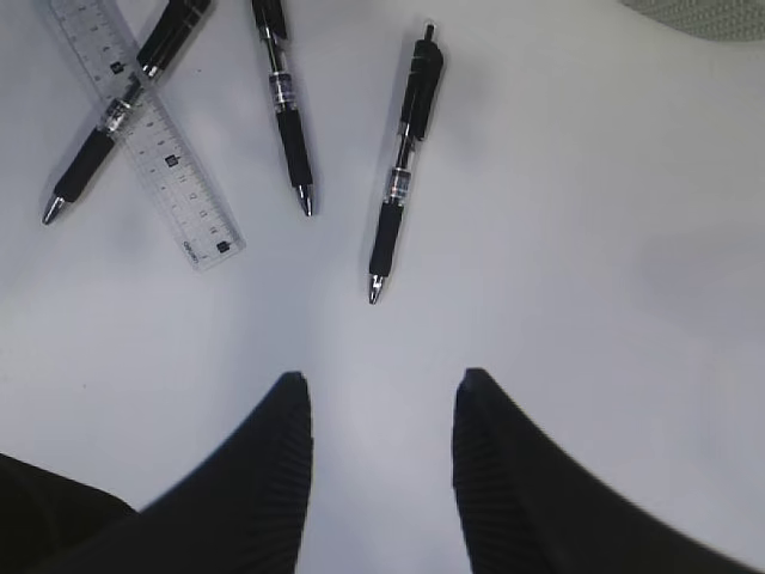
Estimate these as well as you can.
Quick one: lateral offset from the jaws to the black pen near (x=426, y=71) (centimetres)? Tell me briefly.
2.8 centimeters to the right or so.
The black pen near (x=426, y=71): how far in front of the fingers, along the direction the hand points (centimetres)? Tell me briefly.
The black pen near (x=426, y=71): 21.4 centimeters.
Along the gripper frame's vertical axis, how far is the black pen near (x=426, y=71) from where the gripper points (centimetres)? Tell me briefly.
About 3.9 centimeters up.
